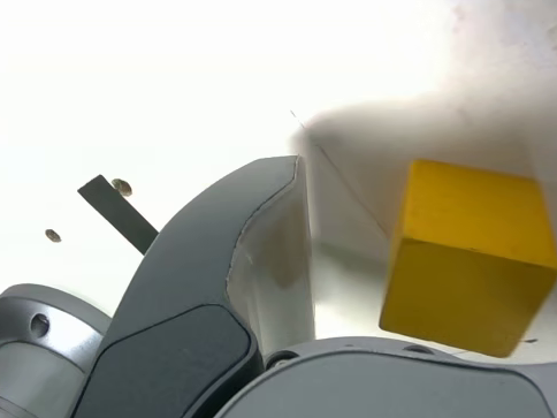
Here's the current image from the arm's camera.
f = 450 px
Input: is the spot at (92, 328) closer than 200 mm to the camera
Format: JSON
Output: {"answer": false}
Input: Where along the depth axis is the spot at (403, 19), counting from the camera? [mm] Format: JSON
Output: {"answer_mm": 121}
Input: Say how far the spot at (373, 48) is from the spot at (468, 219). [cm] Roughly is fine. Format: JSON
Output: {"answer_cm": 6}
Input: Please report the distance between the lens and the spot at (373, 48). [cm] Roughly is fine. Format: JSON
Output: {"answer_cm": 13}
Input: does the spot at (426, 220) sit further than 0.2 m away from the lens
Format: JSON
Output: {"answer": false}
